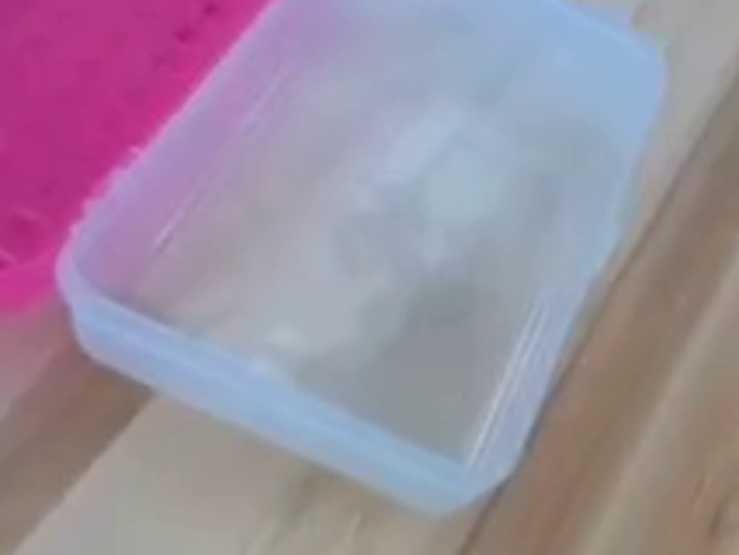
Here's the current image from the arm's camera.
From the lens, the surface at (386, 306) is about 37 centimetres away.
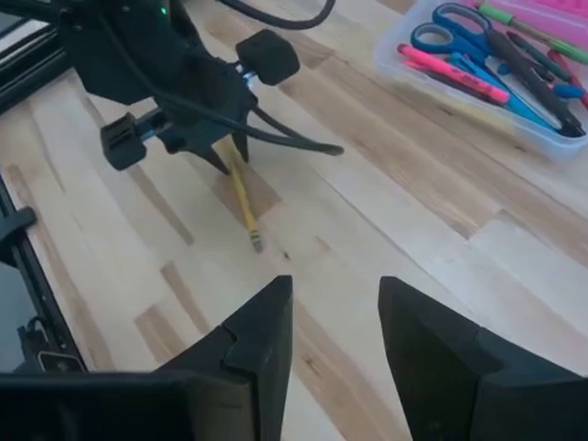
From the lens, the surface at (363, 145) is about 40 centimetres away.
